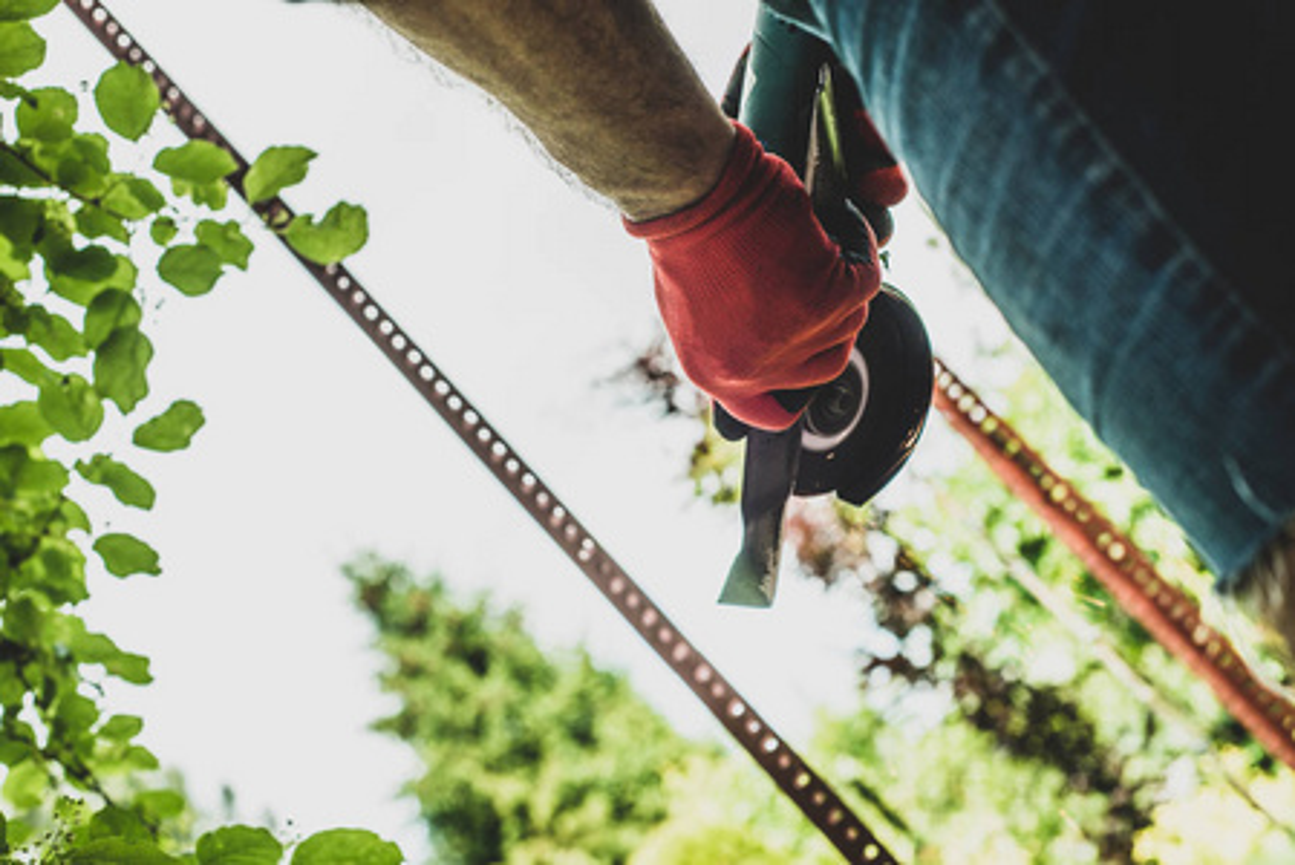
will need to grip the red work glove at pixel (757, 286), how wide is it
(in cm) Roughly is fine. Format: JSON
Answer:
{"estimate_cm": 10}
